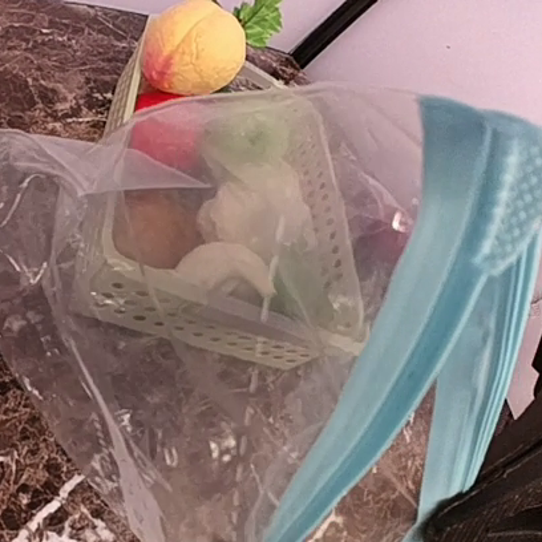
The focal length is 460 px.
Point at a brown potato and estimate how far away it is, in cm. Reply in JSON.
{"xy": [154, 231], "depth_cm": 30.4}
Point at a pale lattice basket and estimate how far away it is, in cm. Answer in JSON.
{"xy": [125, 292], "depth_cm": 29.3}
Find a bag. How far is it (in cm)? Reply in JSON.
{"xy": [229, 291], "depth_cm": 29.9}
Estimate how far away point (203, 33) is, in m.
0.274
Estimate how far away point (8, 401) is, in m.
0.239
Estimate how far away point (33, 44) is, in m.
0.358
